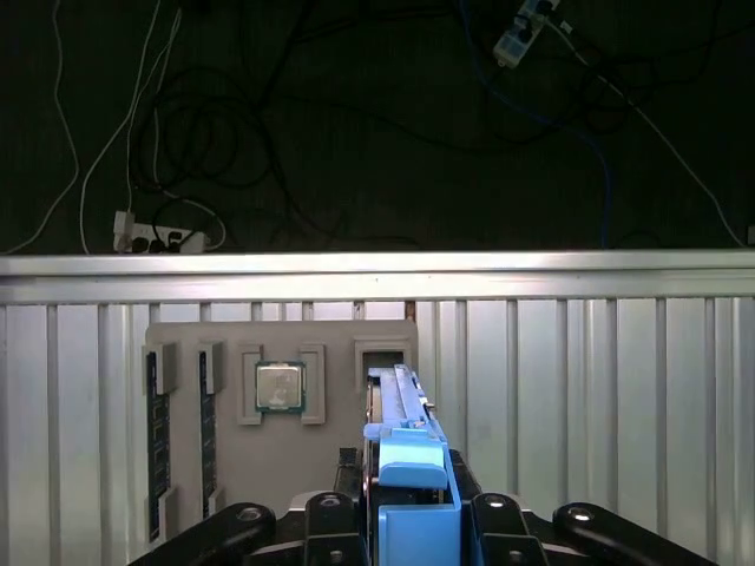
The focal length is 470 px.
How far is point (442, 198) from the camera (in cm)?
120.6
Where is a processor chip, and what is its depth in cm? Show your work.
Location: (278, 377)
Endpoints: (280, 362), (280, 412)
Span in pixels = 412 - 362 = 50 px
Actual span ~ 3.7 cm
Depth = focal length * actual span / span in pixels = 470 * 3.7 / 50 = 34.8 cm
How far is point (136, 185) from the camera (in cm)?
120.4
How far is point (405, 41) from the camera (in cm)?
119.8
